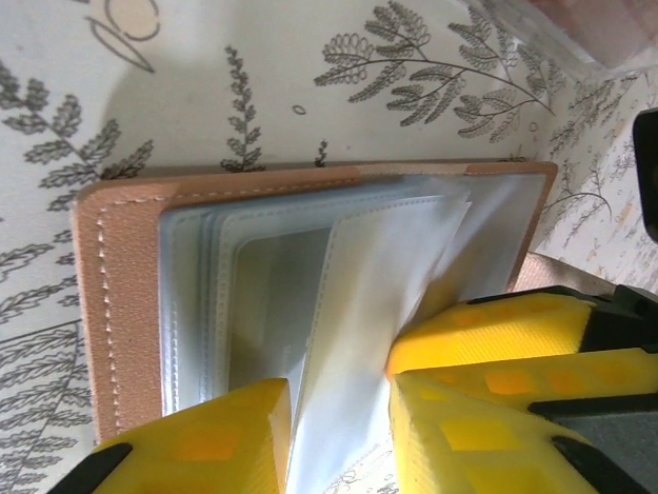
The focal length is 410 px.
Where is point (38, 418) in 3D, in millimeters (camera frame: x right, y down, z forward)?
(-55, 32, 77)

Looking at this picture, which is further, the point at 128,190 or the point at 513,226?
the point at 513,226

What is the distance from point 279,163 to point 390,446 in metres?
0.150

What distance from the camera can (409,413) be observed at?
2.85 inches

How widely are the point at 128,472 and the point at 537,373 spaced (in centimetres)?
8.9

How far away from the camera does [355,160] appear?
0.327ft

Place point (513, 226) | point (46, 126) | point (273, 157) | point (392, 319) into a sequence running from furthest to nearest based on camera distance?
point (513, 226)
point (392, 319)
point (273, 157)
point (46, 126)

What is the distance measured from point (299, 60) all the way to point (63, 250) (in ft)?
0.178

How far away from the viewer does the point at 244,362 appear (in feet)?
0.312

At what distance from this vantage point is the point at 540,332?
0.125m

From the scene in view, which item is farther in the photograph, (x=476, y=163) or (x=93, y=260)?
(x=476, y=163)

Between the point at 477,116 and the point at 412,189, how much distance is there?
0.036 meters

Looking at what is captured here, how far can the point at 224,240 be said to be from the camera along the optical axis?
7.8cm

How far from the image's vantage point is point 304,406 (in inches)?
4.66

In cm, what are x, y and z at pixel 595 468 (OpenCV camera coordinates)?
(3.6, 3.0, 5.5)

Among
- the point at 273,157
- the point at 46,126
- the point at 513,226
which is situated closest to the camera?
the point at 46,126

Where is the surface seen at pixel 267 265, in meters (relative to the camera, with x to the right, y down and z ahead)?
(-0.013, 0.004, 0.088)

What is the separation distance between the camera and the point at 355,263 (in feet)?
0.342

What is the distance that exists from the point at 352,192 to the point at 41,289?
6.3 cm

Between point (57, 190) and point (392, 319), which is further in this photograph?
point (392, 319)

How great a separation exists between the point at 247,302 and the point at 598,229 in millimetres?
241

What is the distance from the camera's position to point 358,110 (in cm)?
9.4

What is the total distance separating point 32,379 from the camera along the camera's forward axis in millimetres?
73
